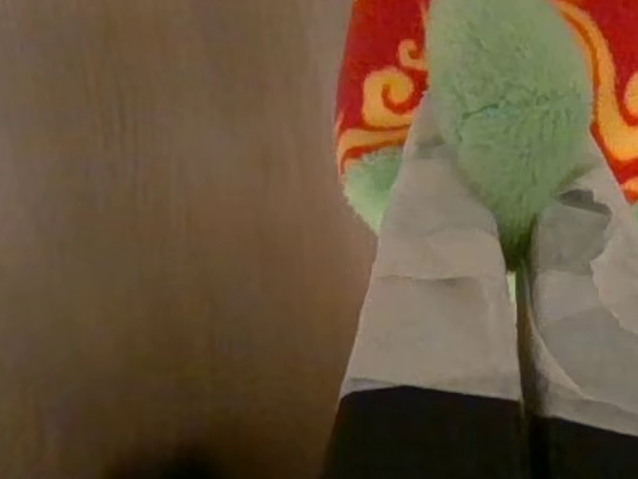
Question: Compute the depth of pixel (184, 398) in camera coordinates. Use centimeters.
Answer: About 69.4 cm from the camera.

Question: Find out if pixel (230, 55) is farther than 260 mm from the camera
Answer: Yes

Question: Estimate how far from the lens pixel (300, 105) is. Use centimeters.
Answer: 55.5 cm from the camera.

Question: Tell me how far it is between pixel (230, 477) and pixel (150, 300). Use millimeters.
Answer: The distance is about 169 mm.

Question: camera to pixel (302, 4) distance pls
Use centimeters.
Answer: Its depth is about 52.4 cm.

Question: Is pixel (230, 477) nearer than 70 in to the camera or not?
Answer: Yes

